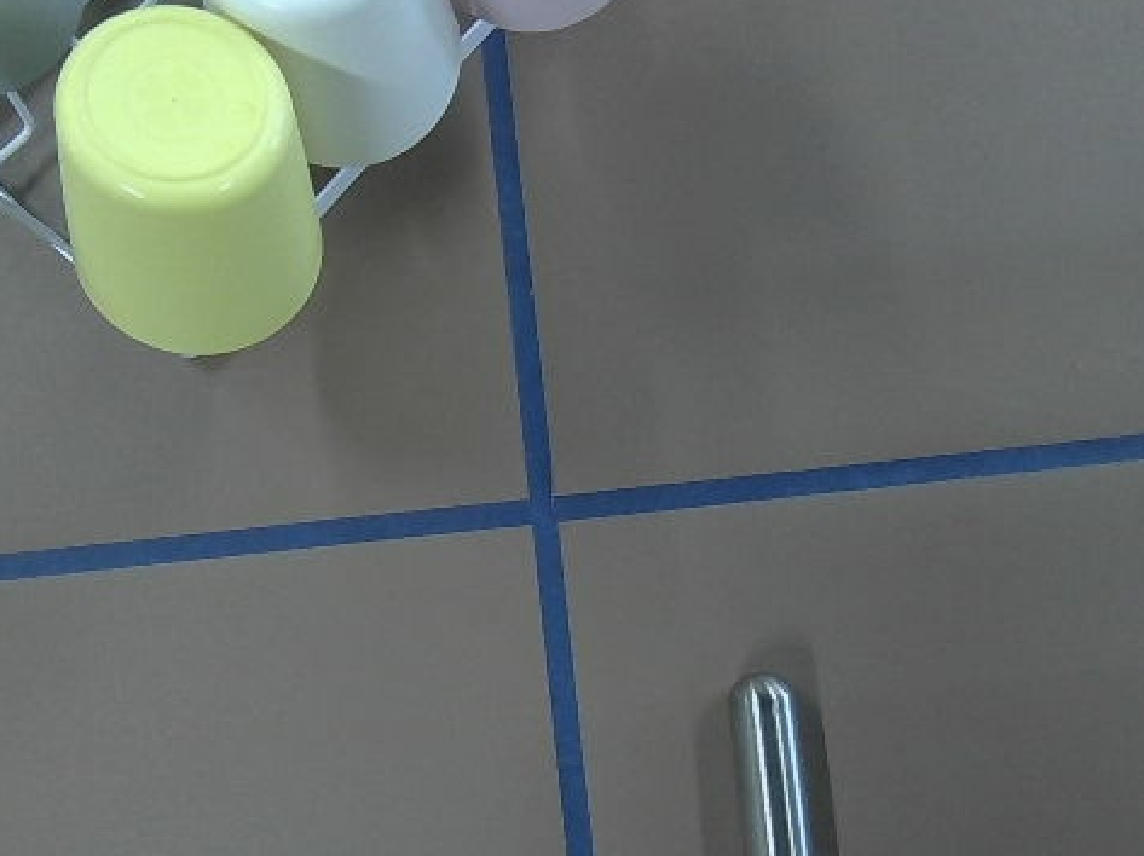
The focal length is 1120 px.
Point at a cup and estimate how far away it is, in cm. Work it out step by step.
Location: (194, 228)
Opposite edges: (148, 7), (220, 351)
Size in pixels = √((220 - 148)² + (351 - 7)²) = 351 px
Real size ≈ 9.8 cm
Distance from the camera = focal length · real size / size in pixels = 1120 · 9.8 / 351 = 31.3 cm
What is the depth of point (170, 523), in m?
0.426
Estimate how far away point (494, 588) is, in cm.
42.2
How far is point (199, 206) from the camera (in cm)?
28.0
